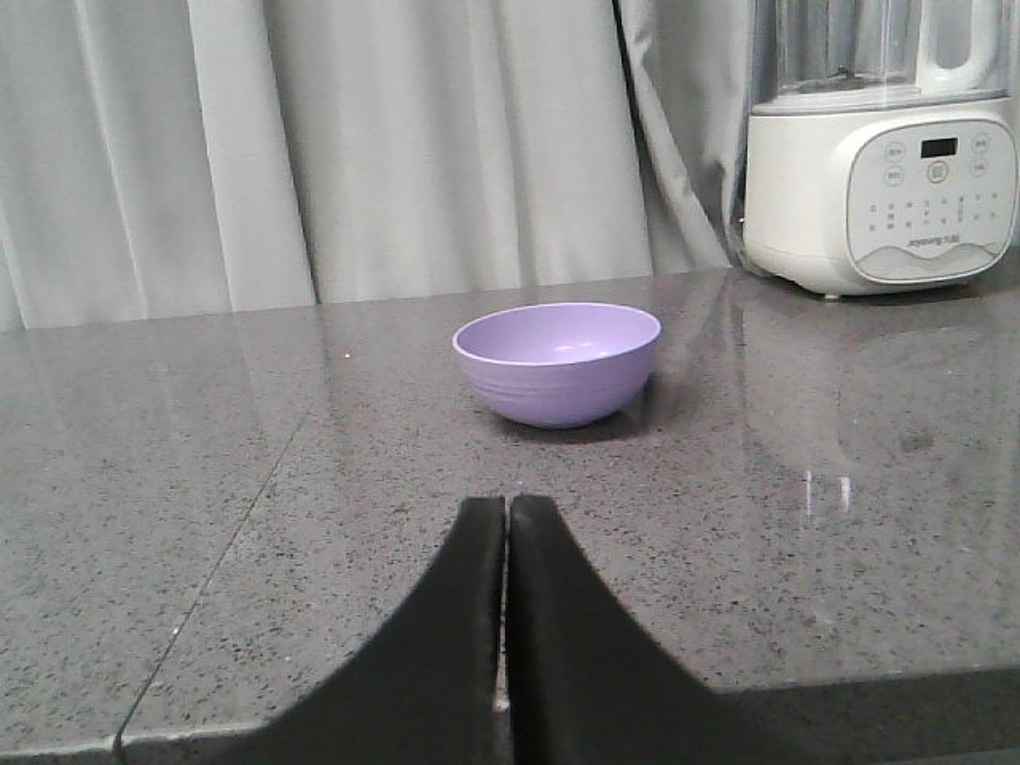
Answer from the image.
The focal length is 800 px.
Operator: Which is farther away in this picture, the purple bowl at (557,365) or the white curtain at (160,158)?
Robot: the white curtain
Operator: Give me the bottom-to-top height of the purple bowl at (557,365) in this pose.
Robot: 6.0 centimeters
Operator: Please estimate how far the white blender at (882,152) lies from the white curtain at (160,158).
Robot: 70.7 centimeters
